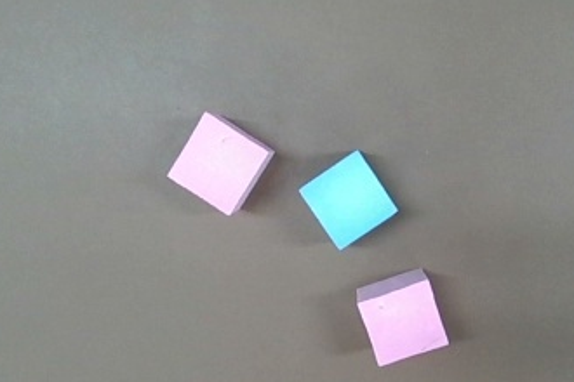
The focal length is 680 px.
Q1. Would the pink block at pixel x=220, y=165 go between two walls 0.03 metres apart? Answer in JSON.
A1. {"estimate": false}

